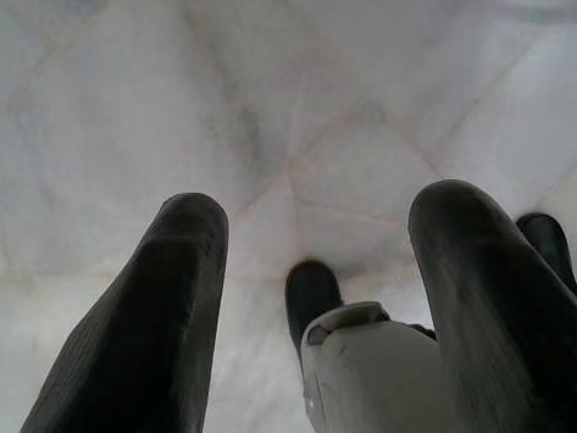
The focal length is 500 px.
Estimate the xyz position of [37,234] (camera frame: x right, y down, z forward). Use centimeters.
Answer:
(-31.9, 2.3, 62.7)

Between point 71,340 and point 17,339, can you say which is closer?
point 71,340

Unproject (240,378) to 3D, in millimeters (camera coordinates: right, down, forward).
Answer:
(-61, 207, 643)

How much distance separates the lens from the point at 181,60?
600 millimetres

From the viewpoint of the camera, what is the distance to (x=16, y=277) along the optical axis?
634 mm

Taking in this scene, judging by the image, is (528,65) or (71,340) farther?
(528,65)

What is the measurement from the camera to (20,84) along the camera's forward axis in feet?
1.981

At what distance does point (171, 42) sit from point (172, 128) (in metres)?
0.106

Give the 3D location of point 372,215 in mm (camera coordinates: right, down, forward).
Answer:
(105, -2, 622)

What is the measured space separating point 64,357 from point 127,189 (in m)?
0.583

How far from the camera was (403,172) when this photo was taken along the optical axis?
24.30 inches

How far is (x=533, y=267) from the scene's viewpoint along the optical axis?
74 mm

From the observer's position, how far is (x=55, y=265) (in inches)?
24.86

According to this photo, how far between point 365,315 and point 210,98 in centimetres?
36.4

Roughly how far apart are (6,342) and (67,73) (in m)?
0.353

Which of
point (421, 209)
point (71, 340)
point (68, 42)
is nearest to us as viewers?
point (71, 340)

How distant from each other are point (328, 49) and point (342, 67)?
0.091 feet

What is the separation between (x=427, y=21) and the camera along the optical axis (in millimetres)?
596

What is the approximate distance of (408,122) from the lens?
2.002ft

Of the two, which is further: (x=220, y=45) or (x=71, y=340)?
(x=220, y=45)

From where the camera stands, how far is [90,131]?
61.0 cm

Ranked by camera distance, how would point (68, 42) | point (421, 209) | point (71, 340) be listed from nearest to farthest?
1. point (71, 340)
2. point (421, 209)
3. point (68, 42)

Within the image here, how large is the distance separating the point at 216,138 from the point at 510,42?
38.3 cm
